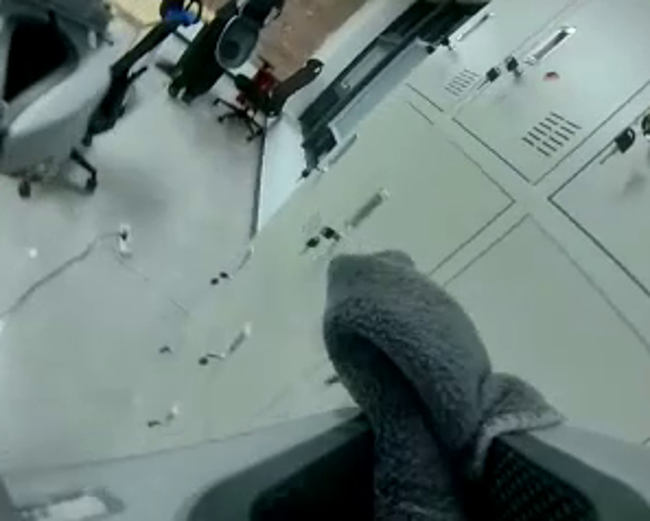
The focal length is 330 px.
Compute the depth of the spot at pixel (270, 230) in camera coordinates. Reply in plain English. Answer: The spot at pixel (270, 230) lies at roughly 97.0 cm from the camera.
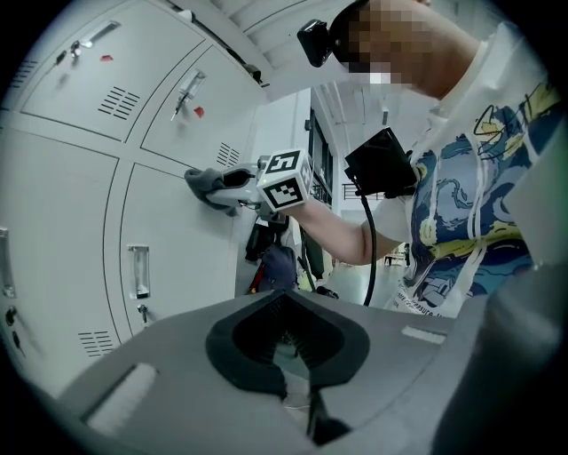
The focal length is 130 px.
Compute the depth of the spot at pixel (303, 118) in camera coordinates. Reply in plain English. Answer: The spot at pixel (303, 118) lies at roughly 182.9 cm from the camera.
